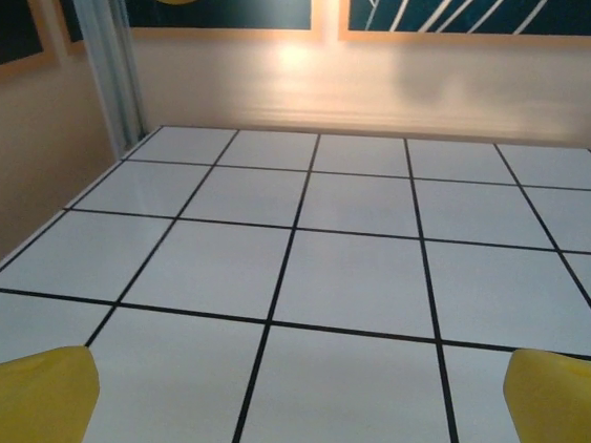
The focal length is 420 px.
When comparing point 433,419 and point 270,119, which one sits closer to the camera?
point 433,419

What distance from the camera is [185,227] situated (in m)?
0.336

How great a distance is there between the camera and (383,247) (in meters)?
0.313

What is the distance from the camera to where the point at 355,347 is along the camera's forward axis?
0.235 m

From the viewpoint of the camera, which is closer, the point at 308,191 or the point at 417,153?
the point at 308,191

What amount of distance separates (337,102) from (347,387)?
0.364 m

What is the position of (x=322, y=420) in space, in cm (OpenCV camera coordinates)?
(1.3, 9.6, 20.0)

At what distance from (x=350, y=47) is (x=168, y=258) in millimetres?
314

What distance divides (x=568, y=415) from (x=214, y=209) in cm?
31.1

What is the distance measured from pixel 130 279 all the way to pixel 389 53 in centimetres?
36.1

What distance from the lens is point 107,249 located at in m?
0.313

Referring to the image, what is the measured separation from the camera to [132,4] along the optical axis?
472 millimetres

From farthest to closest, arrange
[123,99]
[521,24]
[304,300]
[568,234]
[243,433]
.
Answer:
[123,99], [521,24], [568,234], [304,300], [243,433]

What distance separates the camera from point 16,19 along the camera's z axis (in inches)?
14.46

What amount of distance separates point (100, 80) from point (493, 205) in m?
0.446

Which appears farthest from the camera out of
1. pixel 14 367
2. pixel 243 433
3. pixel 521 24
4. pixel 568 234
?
pixel 521 24

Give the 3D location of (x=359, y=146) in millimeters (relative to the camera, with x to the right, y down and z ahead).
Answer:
(72, -84, 466)

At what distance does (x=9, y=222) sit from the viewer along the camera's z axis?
1.158 ft

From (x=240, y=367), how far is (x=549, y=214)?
286 mm

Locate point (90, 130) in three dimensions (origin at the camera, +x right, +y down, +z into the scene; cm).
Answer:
(-23.5, -10.4, 47.4)

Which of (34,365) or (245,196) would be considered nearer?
(34,365)

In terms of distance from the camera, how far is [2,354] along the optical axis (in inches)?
9.15

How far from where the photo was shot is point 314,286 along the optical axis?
27.8 centimetres
